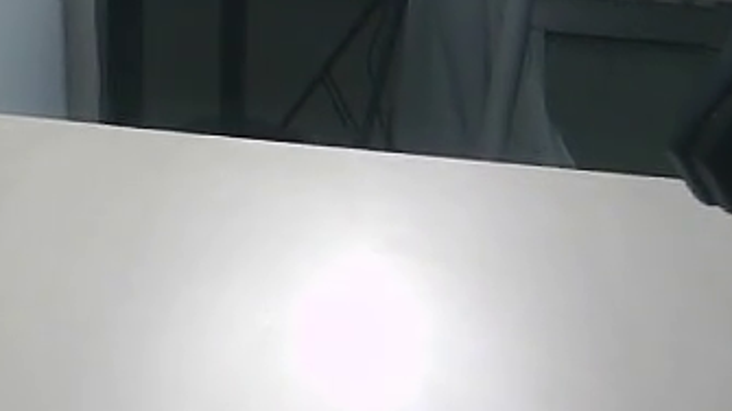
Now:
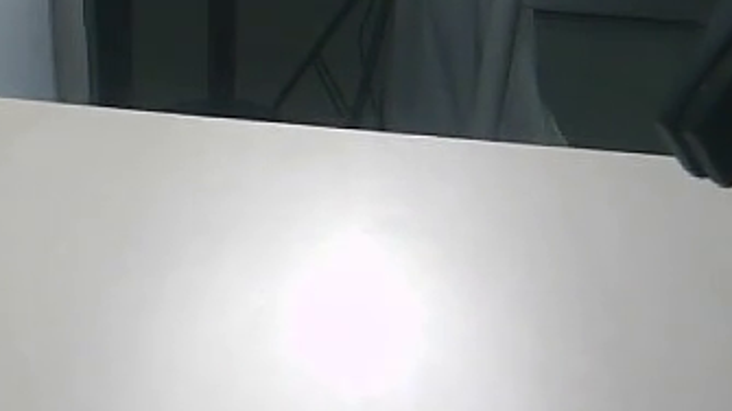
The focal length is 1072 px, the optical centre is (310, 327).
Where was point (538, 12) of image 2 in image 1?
[547, 33]
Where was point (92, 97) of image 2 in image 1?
[103, 115]
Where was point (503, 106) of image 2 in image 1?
[511, 126]
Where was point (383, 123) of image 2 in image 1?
[391, 143]
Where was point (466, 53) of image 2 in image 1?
[475, 74]
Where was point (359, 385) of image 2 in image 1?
[367, 405]
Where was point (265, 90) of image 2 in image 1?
[274, 109]
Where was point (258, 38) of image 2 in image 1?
[268, 57]
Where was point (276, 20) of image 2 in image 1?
[286, 40]
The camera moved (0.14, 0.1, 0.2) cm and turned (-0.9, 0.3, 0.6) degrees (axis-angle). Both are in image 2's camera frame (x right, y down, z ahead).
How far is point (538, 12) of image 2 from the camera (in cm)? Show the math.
In image 1: (547, 33)
Lens distortion: small
Without the rotation = (547, 33) rotated by (0.9, -0.3, -0.6) degrees = (539, 13)
Disparity in x = 539 - 538 = 1 px, too small to triangulate
Depth by eye ≈ 164.7 cm
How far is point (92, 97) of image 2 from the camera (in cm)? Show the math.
In image 1: (103, 115)
Lens distortion: small
Without the rotation = (103, 115) rotated by (0.9, -0.3, -0.6) degrees = (94, 99)
Disparity in x = 94 - 92 = 2 px, too small to triangulate
Depth by eye ≈ 137.9 cm
